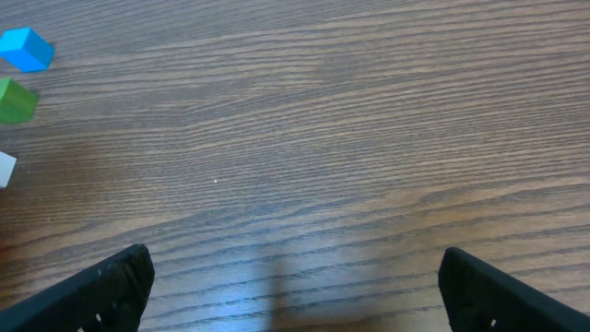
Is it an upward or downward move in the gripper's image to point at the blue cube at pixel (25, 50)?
Up, in the image.
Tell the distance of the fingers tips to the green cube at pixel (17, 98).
Distance is 29.4 cm.
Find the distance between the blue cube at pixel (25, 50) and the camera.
27.3 cm, roughly.
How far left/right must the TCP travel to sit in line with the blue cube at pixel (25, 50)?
24.8 cm left to line up with the blue cube at pixel (25, 50).
